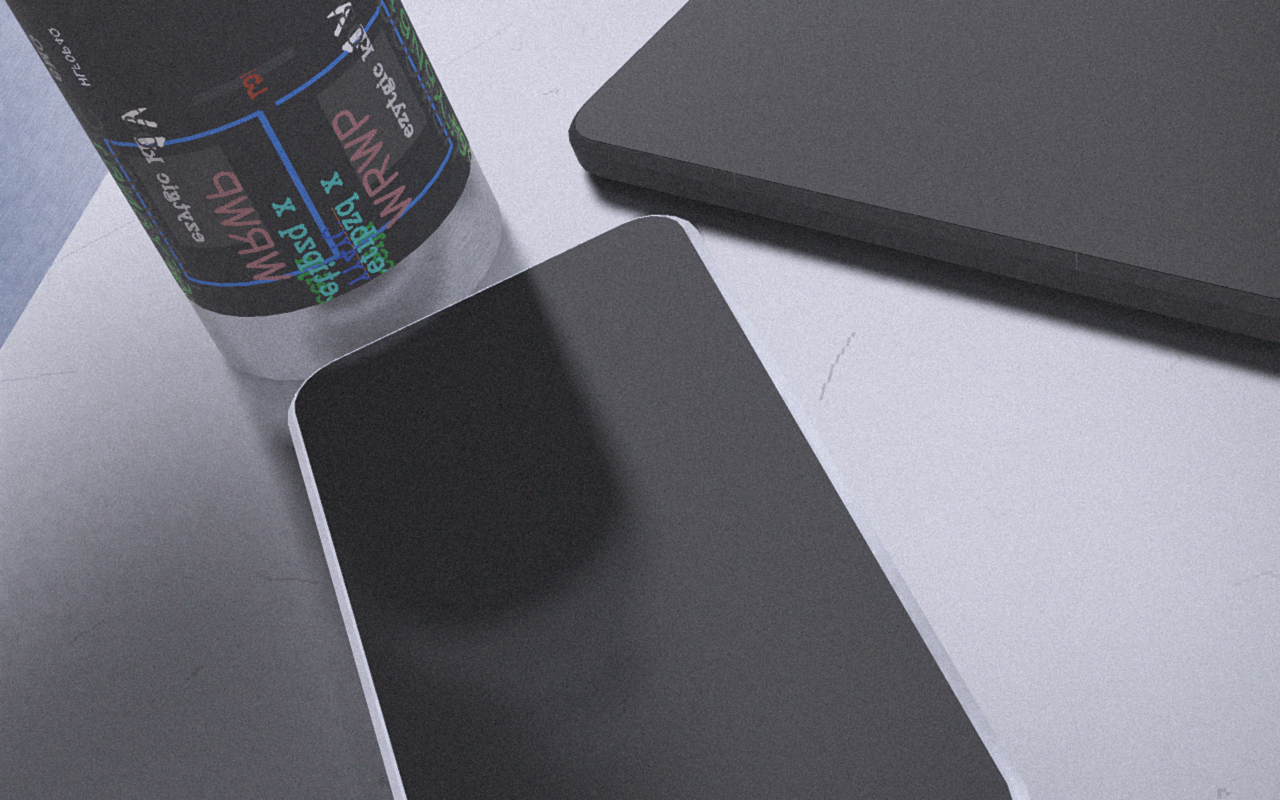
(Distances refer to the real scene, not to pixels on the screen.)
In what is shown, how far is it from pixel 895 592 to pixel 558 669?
4.8 centimetres

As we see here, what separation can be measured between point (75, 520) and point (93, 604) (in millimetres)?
23

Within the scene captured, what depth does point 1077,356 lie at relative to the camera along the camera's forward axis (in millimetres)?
345

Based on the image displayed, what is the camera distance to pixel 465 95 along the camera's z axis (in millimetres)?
456

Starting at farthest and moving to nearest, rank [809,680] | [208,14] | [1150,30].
[1150,30] > [208,14] > [809,680]

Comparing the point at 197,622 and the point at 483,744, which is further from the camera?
the point at 197,622

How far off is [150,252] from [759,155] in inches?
5.10

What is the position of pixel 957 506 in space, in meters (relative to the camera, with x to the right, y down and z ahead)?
(0.045, 0.015, 0.331)

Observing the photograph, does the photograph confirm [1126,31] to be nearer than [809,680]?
No

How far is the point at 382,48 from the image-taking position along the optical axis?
1.253 feet

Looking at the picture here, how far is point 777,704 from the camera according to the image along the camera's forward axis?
30.4cm

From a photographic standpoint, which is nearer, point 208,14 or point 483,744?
point 483,744

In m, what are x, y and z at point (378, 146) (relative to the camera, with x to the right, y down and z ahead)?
(-0.043, -0.041, 0.384)

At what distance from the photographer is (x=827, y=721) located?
0.980 feet

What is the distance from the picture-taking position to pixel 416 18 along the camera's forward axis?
1.592 feet

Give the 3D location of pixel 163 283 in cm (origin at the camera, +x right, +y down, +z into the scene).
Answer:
(-9.0, -2.2, 44.4)

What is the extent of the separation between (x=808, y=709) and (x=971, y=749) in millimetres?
24

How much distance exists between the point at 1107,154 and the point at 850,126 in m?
0.047

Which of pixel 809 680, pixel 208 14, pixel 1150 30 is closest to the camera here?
pixel 809 680

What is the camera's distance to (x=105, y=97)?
1.214 ft

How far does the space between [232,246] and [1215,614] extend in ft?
0.567

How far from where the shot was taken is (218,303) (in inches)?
15.72

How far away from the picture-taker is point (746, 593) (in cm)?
32.0
